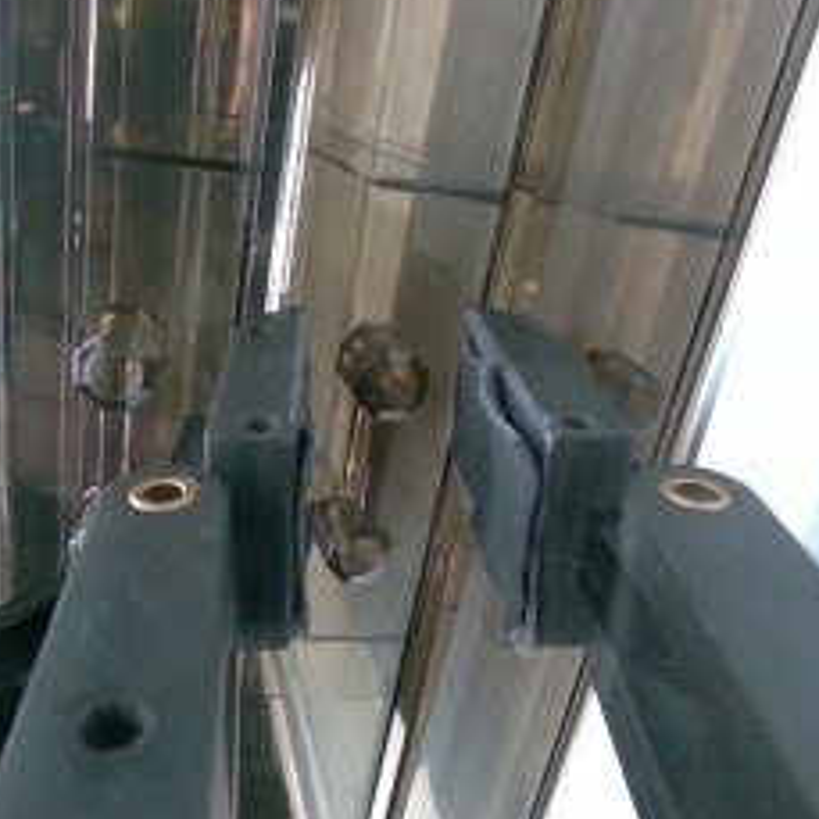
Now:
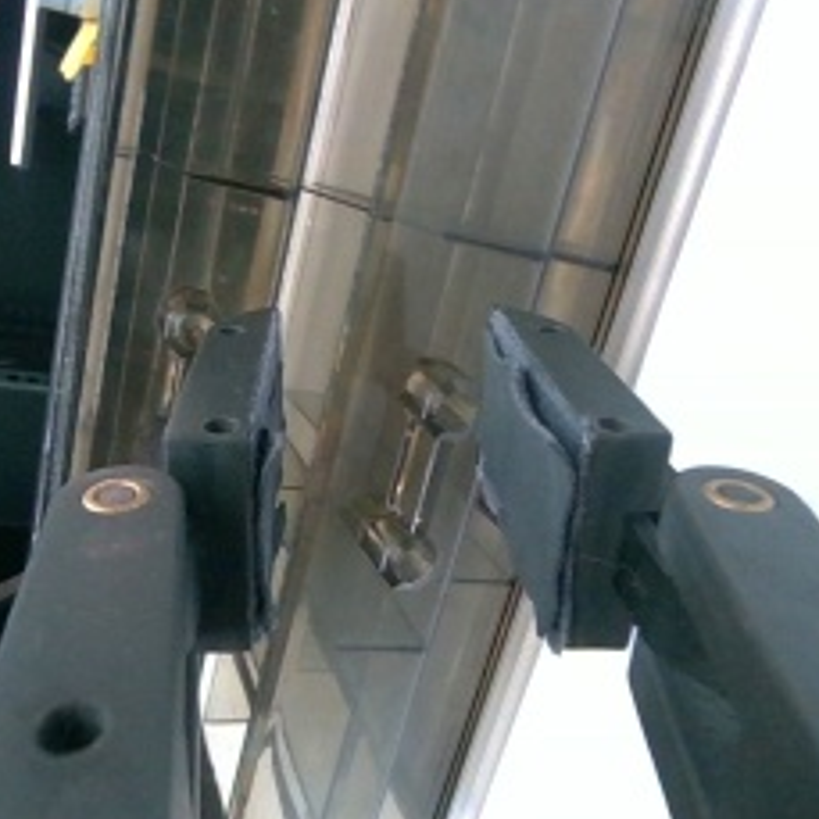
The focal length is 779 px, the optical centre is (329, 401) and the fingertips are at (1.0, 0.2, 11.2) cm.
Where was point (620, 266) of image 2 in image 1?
[733, 224]
